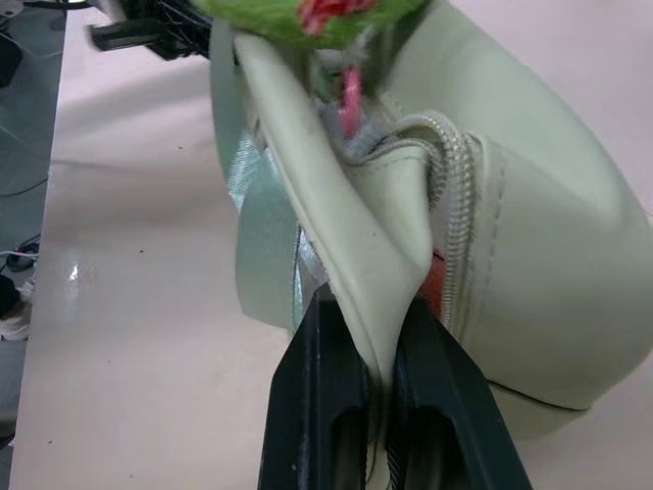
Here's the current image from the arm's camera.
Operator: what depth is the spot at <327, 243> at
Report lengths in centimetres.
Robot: Its depth is about 6.8 cm.
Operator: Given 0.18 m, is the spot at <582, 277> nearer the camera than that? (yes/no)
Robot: yes
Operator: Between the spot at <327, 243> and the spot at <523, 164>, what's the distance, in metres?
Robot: Around 0.042 m.
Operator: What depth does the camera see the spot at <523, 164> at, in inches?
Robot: Roughly 3.0 in from the viewpoint.
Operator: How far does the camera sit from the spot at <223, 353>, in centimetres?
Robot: Maybe 22.1 cm.
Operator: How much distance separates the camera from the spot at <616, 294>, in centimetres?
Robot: Maybe 7.9 cm.
